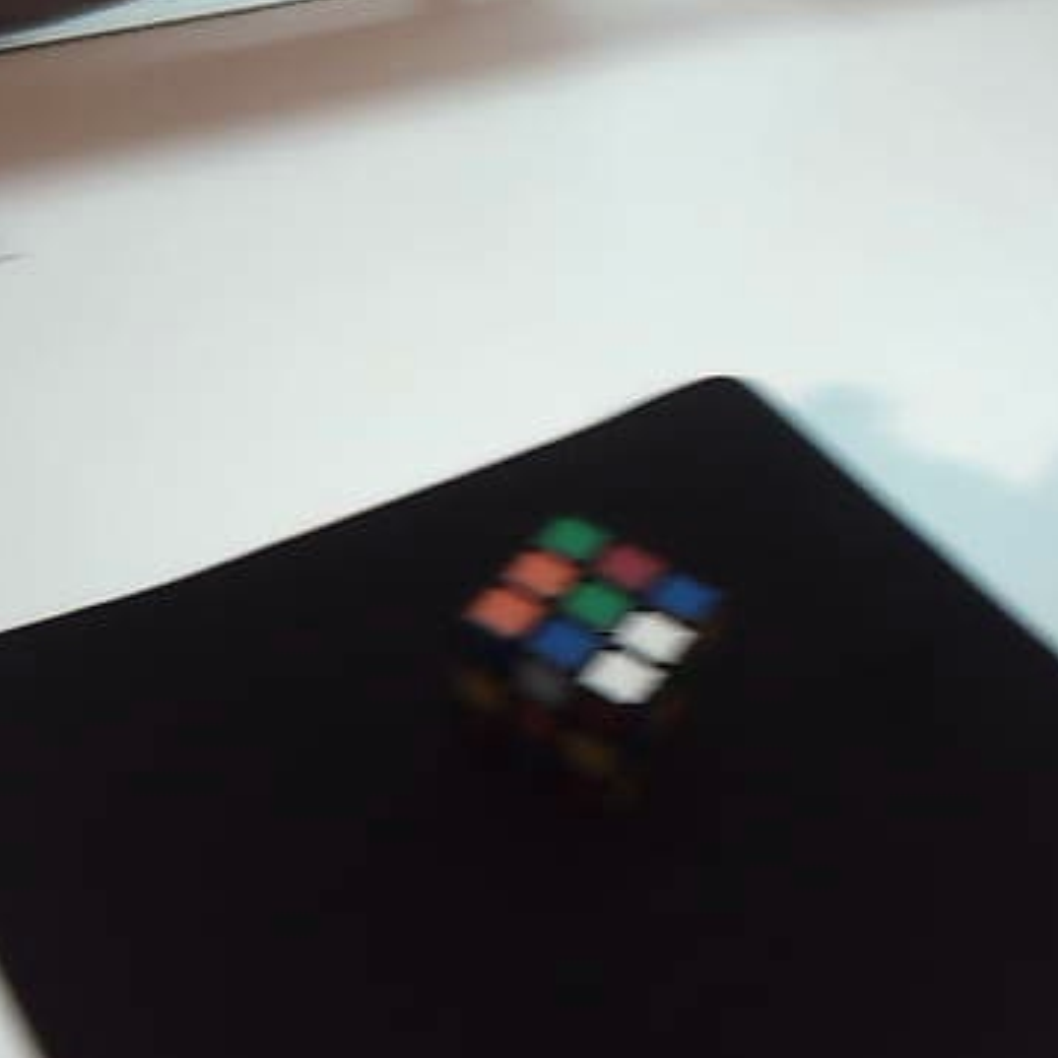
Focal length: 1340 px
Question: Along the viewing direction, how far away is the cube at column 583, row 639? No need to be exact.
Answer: 0.38 m.

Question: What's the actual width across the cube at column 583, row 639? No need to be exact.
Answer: 0.07 m.

